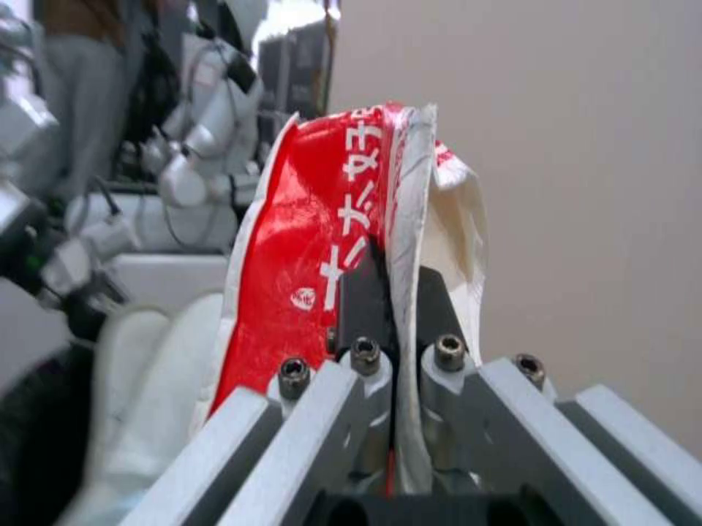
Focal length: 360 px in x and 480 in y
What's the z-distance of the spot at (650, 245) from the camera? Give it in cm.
Somewhere near 89.1 cm.
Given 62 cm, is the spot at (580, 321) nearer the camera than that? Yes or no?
No
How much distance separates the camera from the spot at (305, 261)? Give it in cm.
About 14.4 cm.
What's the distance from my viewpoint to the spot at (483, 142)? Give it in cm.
126.9 cm from the camera.
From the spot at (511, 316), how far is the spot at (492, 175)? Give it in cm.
Looks like 36.9 cm.
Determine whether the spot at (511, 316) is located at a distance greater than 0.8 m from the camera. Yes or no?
Yes
